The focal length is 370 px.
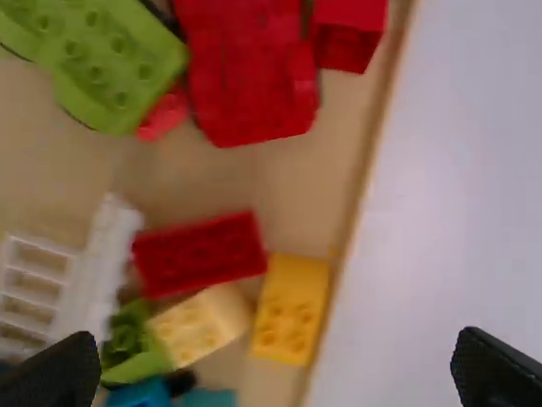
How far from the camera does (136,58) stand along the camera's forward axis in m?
0.16

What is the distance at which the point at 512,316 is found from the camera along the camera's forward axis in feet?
0.69

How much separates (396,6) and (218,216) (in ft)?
0.46

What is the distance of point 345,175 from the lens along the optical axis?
0.20 metres

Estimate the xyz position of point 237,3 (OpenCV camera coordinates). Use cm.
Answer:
(-1.4, -8.6, 16.1)

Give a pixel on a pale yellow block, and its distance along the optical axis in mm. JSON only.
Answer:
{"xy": [202, 324], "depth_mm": 193}

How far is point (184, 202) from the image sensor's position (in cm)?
20.2

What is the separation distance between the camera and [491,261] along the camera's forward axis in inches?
8.11

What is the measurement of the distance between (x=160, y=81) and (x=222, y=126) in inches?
1.29

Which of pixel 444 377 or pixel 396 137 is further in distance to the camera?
pixel 444 377

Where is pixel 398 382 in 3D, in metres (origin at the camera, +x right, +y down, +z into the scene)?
(0.077, 0.109, 0.219)

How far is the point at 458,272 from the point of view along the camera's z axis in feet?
0.68

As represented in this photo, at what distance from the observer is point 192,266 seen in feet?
0.61

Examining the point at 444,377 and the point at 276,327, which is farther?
the point at 444,377

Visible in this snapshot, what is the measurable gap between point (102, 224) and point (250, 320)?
0.294 ft

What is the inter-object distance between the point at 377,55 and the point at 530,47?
78 mm

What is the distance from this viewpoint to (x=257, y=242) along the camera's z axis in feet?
0.60
